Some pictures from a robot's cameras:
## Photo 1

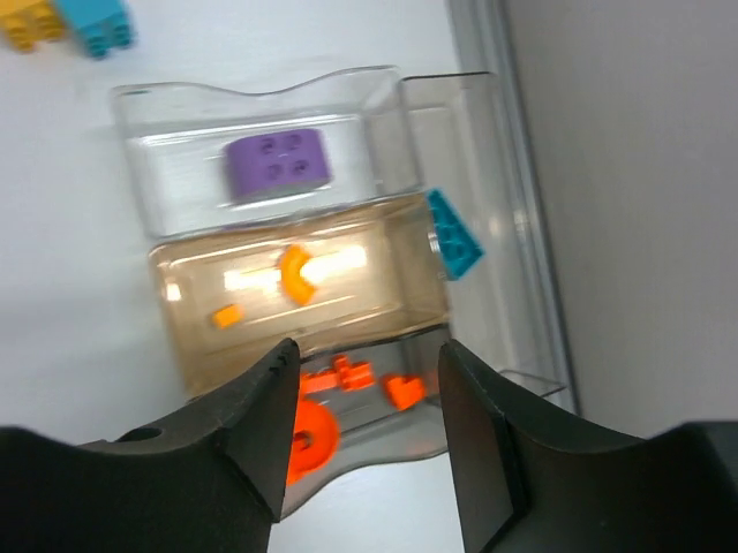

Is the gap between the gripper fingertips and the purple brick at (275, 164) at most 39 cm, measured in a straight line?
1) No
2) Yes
2)
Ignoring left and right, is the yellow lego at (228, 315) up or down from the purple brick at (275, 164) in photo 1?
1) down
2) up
1)
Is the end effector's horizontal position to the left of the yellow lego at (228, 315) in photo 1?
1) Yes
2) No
2)
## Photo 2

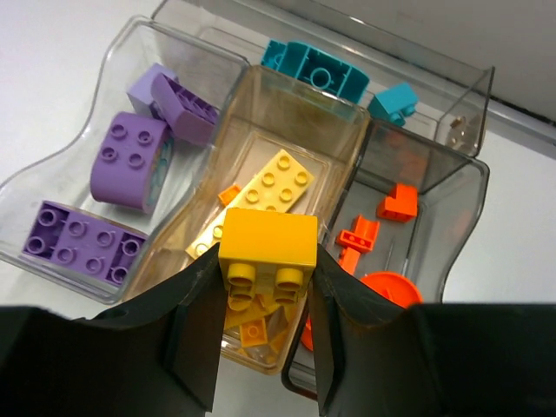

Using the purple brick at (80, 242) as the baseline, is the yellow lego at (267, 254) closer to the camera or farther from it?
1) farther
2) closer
2)
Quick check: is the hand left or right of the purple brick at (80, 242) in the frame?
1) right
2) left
1)
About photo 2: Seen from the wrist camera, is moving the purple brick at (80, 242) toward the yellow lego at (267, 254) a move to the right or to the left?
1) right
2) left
1)
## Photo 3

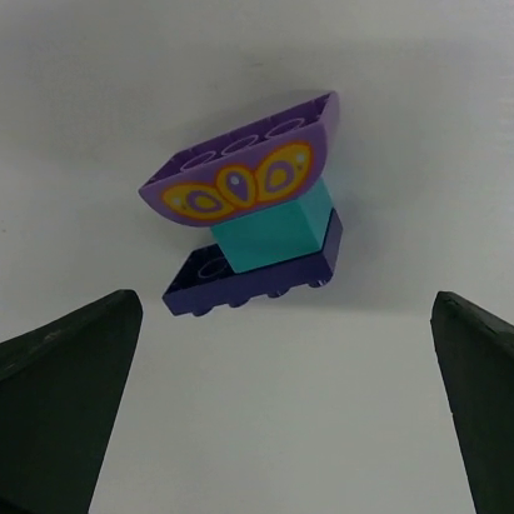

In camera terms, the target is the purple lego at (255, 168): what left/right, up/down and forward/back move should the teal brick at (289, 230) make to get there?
left: 1.0 cm; up: 1.8 cm; back: 1.0 cm
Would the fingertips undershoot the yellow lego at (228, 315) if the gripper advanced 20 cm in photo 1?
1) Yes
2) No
2)
